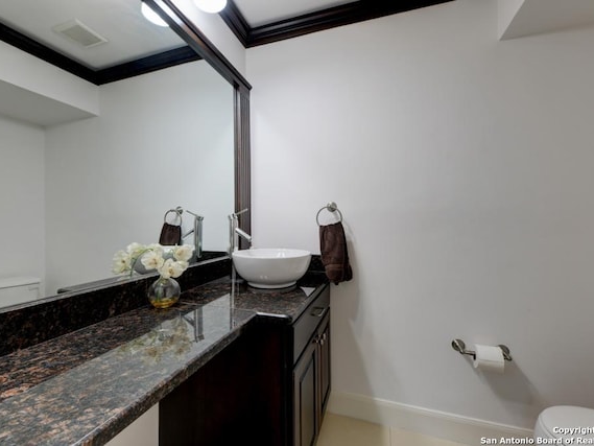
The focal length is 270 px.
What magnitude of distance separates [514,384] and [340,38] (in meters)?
2.13

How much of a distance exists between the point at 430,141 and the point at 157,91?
141 centimetres

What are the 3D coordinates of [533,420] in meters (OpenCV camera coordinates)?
(1.19, 1.00, 1.42)

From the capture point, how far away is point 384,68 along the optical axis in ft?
5.19

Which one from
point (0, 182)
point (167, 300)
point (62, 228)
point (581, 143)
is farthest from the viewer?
point (581, 143)

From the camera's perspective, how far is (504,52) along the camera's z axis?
1421 millimetres

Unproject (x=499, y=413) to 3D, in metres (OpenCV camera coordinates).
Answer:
(1.05, 0.99, 1.45)

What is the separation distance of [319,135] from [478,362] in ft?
4.85

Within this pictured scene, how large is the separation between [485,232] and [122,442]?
1.90 metres

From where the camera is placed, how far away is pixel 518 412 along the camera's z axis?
4.69 feet

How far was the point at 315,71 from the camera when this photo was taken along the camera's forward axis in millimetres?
1696

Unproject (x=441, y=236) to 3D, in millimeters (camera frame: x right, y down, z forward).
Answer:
(780, 74, 1507)

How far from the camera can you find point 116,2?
1020mm

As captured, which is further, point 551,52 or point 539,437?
point 551,52

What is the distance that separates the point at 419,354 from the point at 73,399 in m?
1.56

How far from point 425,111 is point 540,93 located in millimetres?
511

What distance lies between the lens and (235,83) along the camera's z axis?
1.70 meters

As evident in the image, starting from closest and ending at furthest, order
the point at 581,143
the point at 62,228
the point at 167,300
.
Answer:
1. the point at 62,228
2. the point at 167,300
3. the point at 581,143

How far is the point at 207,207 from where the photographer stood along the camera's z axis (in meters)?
1.53

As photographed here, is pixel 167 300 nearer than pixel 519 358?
Yes

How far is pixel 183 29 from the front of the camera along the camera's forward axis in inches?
48.8

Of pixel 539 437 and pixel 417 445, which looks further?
pixel 417 445

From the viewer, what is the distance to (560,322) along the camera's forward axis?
1380mm
